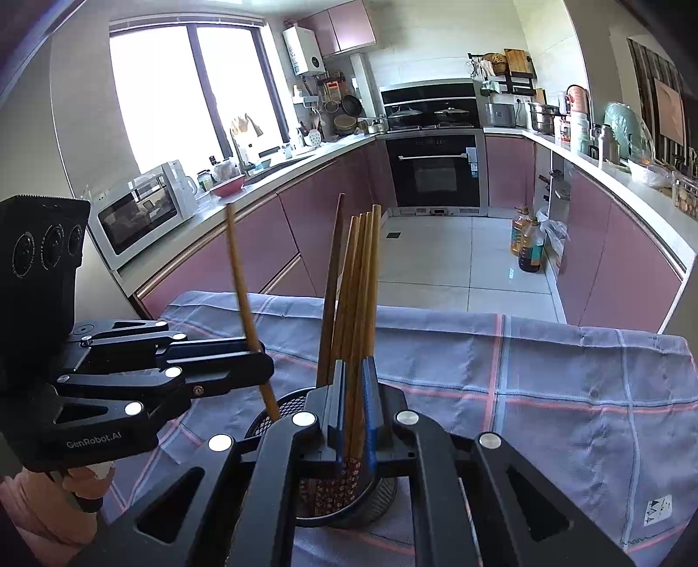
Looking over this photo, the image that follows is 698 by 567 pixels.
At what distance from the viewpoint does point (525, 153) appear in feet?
4.967

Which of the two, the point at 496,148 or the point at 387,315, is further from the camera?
the point at 496,148

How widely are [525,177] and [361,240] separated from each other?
89.36 inches

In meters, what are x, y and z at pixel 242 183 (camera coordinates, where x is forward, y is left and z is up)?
(1.074, 0.492, 0.544)

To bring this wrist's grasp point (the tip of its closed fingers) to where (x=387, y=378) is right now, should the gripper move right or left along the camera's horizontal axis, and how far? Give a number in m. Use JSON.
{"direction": "right", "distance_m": 0.038}

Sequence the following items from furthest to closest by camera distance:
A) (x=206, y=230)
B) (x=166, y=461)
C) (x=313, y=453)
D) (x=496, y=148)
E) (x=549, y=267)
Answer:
(x=496, y=148), (x=549, y=267), (x=206, y=230), (x=166, y=461), (x=313, y=453)

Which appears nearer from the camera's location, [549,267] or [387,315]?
[387,315]

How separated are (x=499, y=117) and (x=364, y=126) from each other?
1.272 meters

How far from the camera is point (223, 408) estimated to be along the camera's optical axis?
0.281 m

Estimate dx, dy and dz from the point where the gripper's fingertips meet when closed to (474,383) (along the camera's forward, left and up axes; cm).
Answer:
(10.3, -12.0, -4.2)

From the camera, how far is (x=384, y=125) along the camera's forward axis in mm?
2134

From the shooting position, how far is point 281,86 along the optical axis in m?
1.688

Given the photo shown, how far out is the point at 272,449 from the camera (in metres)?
0.063

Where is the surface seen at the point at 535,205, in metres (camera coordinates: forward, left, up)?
(1.499, -1.342, 0.698)

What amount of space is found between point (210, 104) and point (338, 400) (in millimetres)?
1999

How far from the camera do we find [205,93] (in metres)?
1.172

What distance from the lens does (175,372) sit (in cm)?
9.3

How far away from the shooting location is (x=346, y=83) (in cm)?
207.9

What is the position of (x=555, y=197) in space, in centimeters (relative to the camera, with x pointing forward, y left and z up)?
(111.8, -118.5, 60.3)

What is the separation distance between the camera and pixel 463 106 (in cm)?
174.2

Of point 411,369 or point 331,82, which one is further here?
point 331,82

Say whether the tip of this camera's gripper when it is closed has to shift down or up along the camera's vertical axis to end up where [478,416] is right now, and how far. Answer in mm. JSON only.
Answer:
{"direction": "down", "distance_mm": 66}

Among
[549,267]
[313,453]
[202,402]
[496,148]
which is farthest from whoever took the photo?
[496,148]

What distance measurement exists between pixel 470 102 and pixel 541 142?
105.7cm

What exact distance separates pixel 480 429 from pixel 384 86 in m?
2.854

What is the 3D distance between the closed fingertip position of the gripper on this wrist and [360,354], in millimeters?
12

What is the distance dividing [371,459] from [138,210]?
101.6cm
